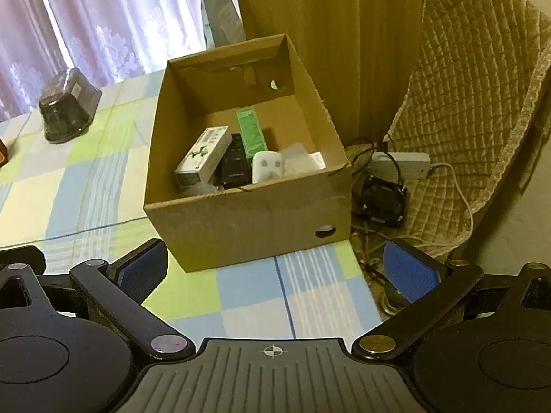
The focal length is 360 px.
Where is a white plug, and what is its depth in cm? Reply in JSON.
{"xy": [268, 165], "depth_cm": 42.6}
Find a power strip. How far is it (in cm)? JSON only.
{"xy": [400, 163], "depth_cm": 86.1}
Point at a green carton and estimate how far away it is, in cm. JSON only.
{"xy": [251, 127], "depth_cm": 52.3}
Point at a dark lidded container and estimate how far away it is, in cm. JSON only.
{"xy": [67, 106], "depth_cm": 65.7}
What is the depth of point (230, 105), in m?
0.653
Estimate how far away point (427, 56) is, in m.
0.803
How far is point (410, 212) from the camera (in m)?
0.824
